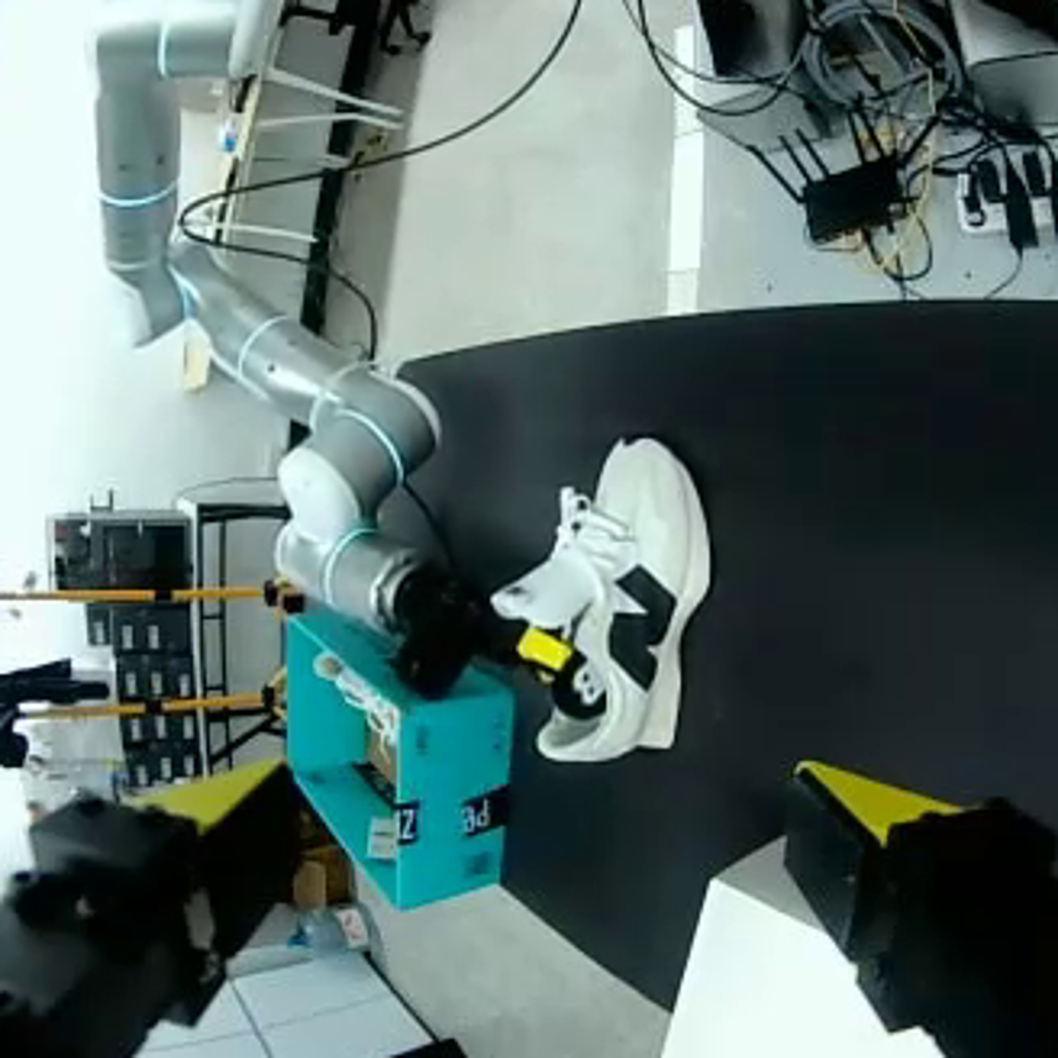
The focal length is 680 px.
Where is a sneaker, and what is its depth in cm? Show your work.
Location: (624, 582)
Opposite edges: (601, 472), (601, 759)
Apparent span = 759 - 472 = 287 px
Actual span ≈ 25.1 cm
Distance from the camera = focal length · actual span / apparent span = 680 · 25.1 / 287 = 59.5 cm
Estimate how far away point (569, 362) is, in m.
0.72
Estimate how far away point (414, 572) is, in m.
0.66
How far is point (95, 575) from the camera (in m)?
2.55
